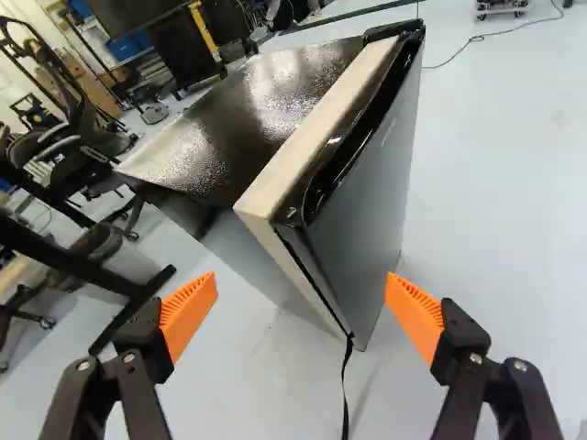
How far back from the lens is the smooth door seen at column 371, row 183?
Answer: Around 32.0 centimeters
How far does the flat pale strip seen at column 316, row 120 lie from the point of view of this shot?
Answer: Around 28.5 centimeters
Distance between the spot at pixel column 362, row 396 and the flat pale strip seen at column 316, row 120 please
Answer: Around 84.3 centimeters
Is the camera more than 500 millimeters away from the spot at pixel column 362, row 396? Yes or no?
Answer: Yes
